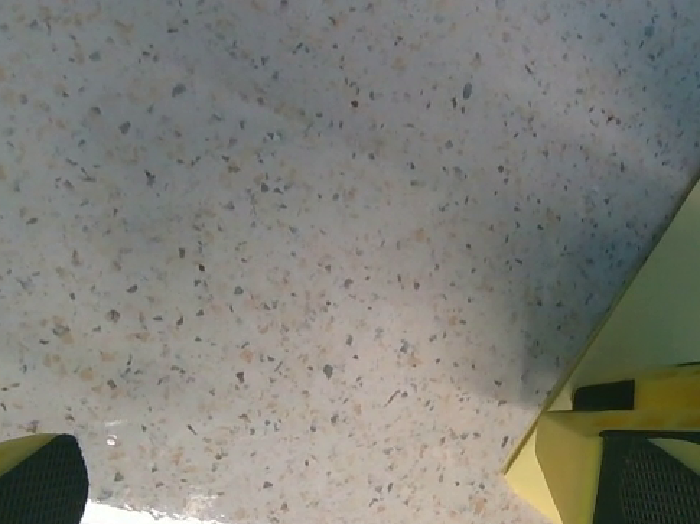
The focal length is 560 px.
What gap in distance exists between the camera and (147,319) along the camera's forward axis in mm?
162

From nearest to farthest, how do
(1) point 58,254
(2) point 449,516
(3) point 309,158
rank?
(1) point 58,254, (3) point 309,158, (2) point 449,516

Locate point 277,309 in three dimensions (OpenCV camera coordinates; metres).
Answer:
(-0.022, 0.015, 0.174)

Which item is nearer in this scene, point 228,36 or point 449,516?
point 228,36

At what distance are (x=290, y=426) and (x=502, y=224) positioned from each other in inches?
3.94

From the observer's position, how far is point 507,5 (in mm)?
196

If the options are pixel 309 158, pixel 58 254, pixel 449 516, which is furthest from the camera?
pixel 449 516

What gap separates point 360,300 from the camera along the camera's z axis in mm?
183

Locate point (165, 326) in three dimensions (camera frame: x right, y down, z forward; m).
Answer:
(-0.054, 0.019, 0.164)

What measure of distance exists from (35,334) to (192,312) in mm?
42

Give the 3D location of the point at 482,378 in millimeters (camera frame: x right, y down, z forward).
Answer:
(47, 41, 199)

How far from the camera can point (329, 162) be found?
178 millimetres

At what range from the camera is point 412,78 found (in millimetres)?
186

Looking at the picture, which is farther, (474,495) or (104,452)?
(474,495)

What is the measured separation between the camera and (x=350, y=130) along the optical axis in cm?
18.0

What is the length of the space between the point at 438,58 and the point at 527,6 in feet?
0.14

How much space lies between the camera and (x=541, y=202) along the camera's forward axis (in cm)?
20.4

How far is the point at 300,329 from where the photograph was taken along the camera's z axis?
17.7 centimetres

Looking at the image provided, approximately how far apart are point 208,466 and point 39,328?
63mm

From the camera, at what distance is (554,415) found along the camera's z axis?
0.580ft

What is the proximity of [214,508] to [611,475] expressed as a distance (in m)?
0.11

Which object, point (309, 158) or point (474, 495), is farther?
point (474, 495)

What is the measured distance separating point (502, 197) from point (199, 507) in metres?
0.14
